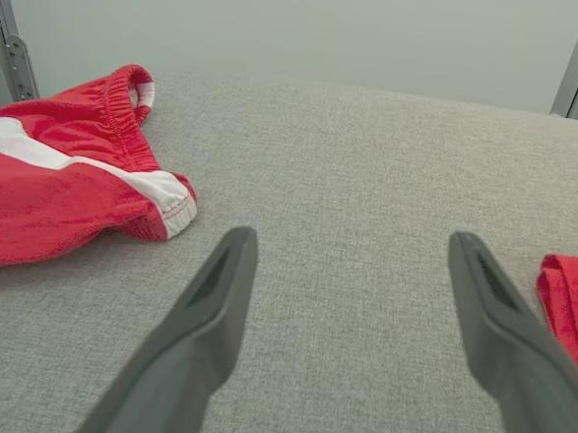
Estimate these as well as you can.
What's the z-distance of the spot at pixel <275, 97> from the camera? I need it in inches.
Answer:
The spot at pixel <275, 97> sits about 17.2 inches away.
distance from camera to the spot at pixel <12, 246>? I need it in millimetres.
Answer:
Roughly 229 millimetres from the viewpoint.
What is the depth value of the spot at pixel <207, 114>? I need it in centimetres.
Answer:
It's roughly 39.9 centimetres from the lens.
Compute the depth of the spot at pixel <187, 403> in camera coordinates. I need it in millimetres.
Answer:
About 71 millimetres from the camera.
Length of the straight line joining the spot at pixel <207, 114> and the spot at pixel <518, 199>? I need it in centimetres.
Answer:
Just about 24.8 centimetres.
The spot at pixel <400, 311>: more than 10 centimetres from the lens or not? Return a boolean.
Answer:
true
